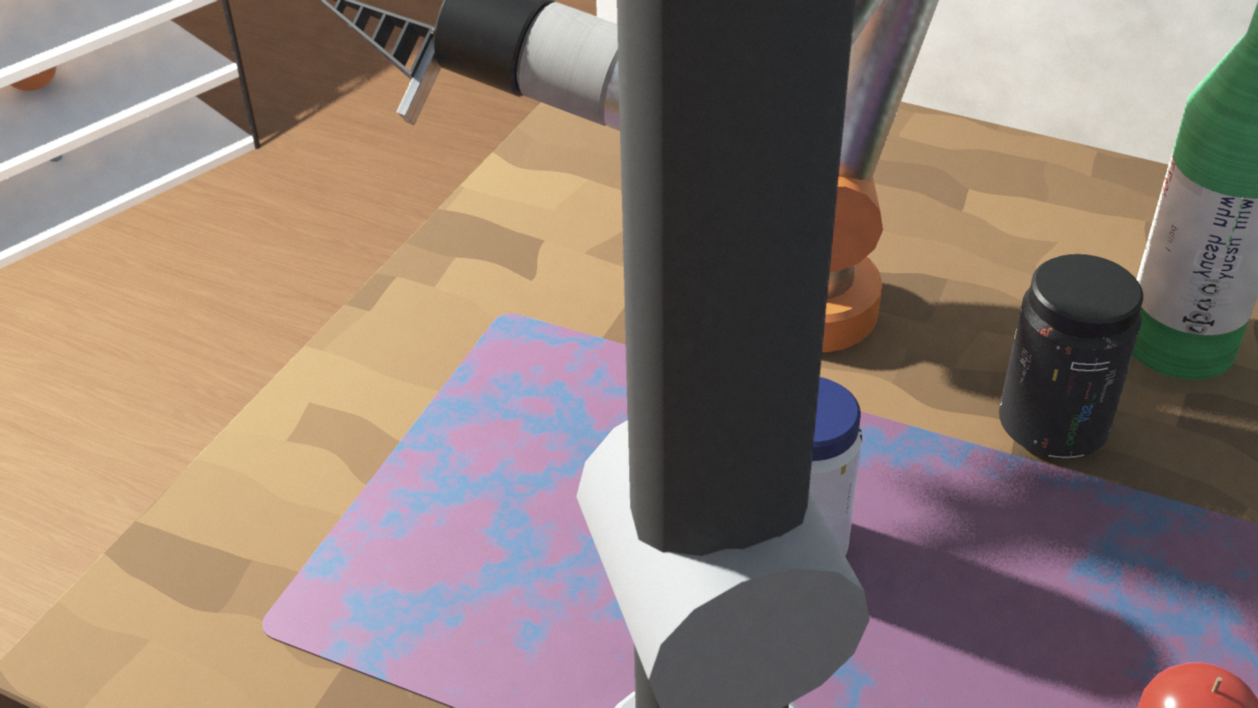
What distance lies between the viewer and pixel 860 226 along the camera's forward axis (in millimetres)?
946

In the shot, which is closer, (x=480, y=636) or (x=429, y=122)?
(x=480, y=636)

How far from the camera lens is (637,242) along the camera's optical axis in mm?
487

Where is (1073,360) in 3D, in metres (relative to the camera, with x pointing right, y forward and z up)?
(0.265, 0.874, -0.004)

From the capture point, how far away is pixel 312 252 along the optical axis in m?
2.171

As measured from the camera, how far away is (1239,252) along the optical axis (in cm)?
91.5

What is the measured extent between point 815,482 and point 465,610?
217 mm

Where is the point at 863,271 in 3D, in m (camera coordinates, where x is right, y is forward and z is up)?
(0.164, 1.024, 0.057)

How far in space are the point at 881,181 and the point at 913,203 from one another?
0.037 metres

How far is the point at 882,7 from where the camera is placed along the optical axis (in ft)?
2.808

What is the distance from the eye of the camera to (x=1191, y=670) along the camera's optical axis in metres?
0.748

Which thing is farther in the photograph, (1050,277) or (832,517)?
(1050,277)

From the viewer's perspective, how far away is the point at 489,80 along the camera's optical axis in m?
0.831

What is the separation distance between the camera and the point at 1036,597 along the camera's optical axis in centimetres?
85.2

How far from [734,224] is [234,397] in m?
1.585

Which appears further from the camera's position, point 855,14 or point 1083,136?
point 1083,136

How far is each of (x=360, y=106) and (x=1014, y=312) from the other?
1.640m

